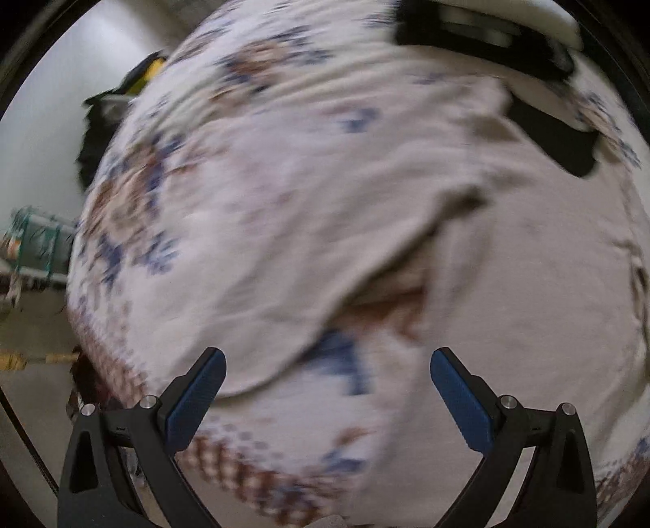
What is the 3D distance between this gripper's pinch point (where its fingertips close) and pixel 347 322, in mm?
56

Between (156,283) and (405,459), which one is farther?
(156,283)

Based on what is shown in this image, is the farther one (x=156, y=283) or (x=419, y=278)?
(x=156, y=283)

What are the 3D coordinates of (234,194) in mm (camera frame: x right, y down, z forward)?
(-90, -78, 224)

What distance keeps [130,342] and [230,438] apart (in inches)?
7.31

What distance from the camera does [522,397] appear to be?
0.451ft

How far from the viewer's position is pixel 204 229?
0.228m

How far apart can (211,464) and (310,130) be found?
1.200 ft

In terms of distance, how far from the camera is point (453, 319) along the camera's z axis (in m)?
0.163

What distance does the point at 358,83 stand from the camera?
0.664ft

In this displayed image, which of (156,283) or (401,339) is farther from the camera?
(156,283)

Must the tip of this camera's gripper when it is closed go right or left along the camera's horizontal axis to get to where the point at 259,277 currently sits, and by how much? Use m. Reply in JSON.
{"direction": "left", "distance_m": 0.055}

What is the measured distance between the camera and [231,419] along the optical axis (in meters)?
0.197

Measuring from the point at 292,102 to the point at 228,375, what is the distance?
0.283 m

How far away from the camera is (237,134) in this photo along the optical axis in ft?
0.774

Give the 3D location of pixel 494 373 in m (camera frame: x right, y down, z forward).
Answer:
(0.130, 0.076, 0.149)

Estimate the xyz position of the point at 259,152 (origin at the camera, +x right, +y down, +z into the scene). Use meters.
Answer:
(-0.067, -0.123, 0.223)

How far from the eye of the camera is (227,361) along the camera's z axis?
0.200 m

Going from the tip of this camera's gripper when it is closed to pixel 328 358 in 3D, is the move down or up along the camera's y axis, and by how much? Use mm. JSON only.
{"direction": "down", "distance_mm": 29}

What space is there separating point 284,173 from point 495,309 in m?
0.211

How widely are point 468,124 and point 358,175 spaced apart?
0.123 m

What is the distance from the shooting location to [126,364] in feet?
0.805

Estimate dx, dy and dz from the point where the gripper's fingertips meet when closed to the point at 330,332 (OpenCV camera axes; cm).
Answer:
(0.3, 0.9, 5.6)

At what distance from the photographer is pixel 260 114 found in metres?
0.232

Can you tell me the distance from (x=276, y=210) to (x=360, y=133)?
0.104 m
